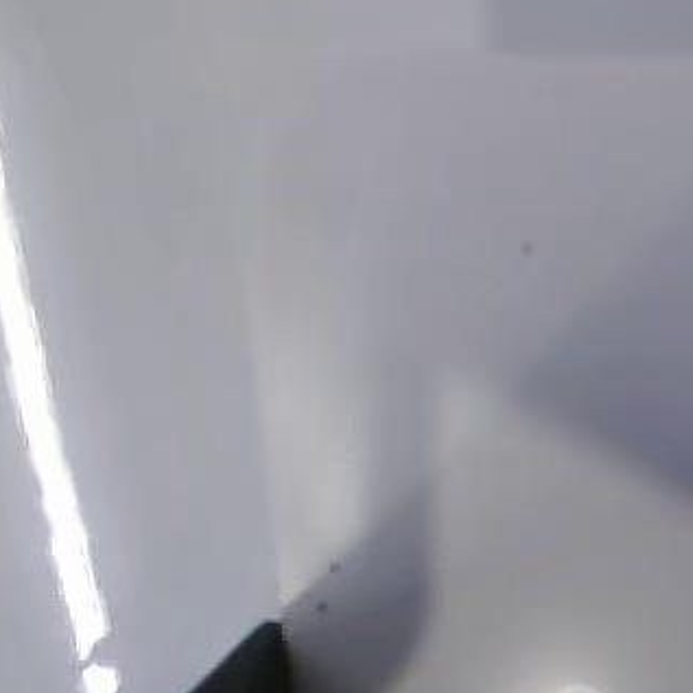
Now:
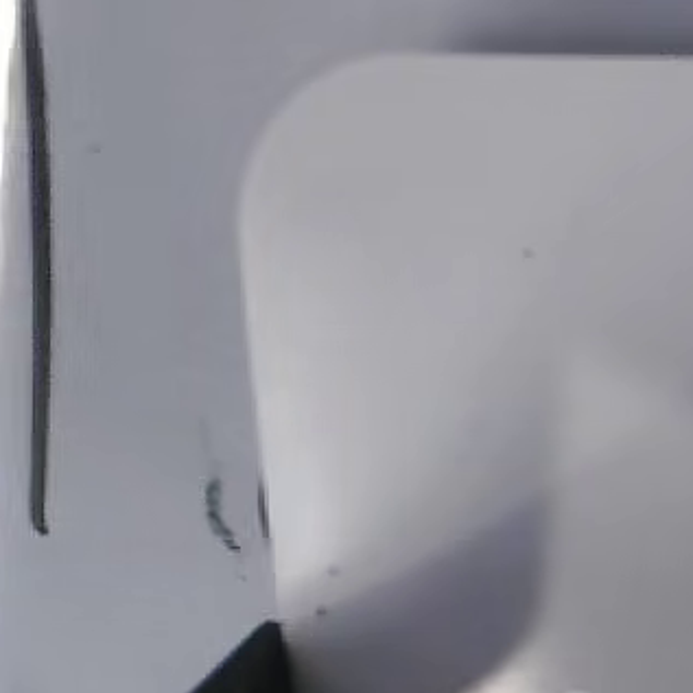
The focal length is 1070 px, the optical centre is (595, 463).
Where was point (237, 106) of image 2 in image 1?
out of view
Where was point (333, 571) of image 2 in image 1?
moved
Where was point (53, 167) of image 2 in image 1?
out of view
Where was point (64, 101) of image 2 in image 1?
out of view
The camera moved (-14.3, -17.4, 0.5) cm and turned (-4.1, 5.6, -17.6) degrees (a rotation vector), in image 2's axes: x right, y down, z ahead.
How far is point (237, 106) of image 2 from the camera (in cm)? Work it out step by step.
In image 1: out of view, so can't triangulate
Depth ≈ 12.0 cm
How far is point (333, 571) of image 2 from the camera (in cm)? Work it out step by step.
In image 1: it moved, so can't triangulate
Depth ≈ 10.3 cm
